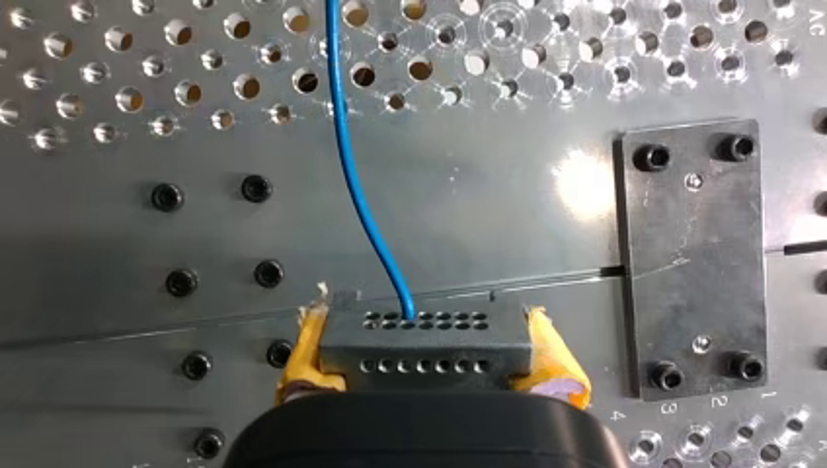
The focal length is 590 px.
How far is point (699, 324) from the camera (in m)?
0.217
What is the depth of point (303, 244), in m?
0.211
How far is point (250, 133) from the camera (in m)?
0.205
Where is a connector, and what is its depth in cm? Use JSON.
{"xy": [424, 338], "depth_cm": 11.3}
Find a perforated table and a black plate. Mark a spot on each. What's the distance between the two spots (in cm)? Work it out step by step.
Perforated table: pixel (118, 254), depth ≈ 20.8 cm
Black plate: pixel (691, 258), depth ≈ 21.4 cm
Gap in the image plane ≈ 20.5 cm
Depth gap = 21.4 − 20.8 = 0.6 cm
Total distance = √(gap in the image plane² + depth gap²) = √(20.5² + 0.6²) = 20.5 cm
